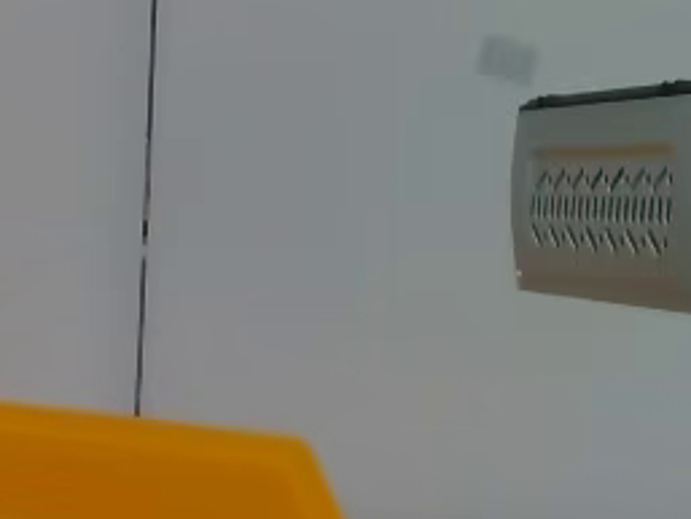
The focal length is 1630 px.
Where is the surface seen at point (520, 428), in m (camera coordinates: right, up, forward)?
(0.090, -0.087, 0.845)

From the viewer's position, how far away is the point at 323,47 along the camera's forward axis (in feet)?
2.81

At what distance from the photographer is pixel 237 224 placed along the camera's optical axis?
34.47 inches

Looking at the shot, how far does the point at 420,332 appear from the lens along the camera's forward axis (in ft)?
2.81

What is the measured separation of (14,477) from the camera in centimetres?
59.5

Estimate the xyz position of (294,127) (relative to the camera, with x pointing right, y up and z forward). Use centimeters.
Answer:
(-2.7, 7.0, 86.3)

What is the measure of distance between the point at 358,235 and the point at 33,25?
20.2 centimetres

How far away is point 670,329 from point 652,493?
8.4cm

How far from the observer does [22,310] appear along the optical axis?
0.79 m

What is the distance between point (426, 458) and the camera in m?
0.86

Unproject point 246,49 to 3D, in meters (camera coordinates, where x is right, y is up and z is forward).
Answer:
(-0.053, 0.111, 0.865)

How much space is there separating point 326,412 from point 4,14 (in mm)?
271

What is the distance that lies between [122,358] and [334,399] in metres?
0.12

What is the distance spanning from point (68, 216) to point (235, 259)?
0.10 meters

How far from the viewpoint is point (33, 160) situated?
0.78m

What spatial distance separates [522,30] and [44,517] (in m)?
0.37

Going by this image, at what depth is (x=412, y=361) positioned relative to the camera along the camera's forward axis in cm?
85.8

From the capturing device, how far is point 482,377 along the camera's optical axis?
848 mm
